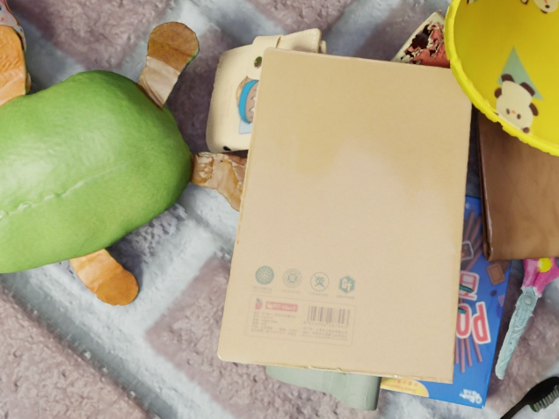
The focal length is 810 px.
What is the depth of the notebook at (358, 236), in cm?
52.7
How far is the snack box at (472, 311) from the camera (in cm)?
62.4
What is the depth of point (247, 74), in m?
0.59
